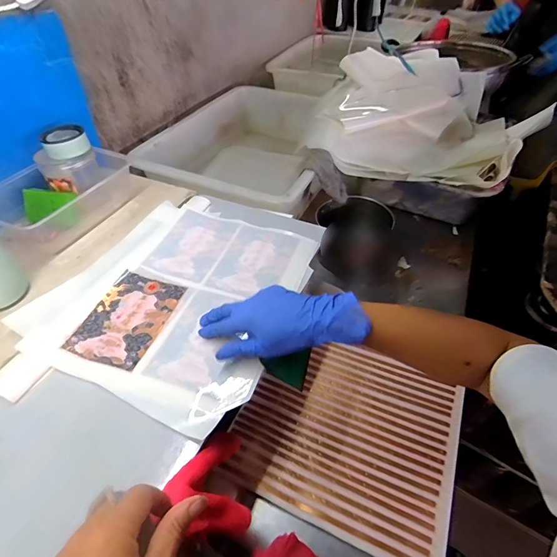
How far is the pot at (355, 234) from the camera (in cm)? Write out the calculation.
Opposite edges: (350, 196), (350, 283)
True size ≈ 16.9 cm
Size in pixels = 283 − 196 = 87 px
Focal length ≈ 360 px
Distance = focal length × true size / size in pixels = 360 × 16.9 / 87 = 69.9 cm
